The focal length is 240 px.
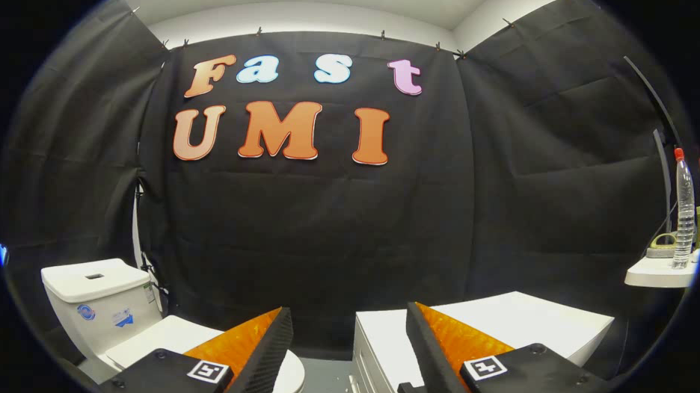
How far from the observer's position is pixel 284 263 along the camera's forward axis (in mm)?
1112

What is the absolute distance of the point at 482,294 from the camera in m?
1.066

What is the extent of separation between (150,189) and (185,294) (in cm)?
74.9

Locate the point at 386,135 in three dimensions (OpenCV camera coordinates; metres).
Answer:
(0.180, -0.350, 1.161)

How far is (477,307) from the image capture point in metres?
0.586

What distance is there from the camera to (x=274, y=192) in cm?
111.9

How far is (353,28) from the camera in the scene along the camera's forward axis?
1212mm

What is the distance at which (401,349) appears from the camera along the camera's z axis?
376mm

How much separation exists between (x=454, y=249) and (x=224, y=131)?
141.6 cm

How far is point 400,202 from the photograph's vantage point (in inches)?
45.37

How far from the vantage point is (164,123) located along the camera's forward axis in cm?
109.9

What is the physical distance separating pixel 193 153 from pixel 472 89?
5.472 feet

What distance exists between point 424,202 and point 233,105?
118.0 centimetres

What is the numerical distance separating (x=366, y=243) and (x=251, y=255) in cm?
58.1

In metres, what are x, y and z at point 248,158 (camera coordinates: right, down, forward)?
(-0.504, -0.225, 1.116)

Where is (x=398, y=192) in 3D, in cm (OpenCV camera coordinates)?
(23.3, -2.4, 115.2)

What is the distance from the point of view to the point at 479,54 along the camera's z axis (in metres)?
1.074

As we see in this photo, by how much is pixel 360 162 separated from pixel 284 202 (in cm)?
42.2
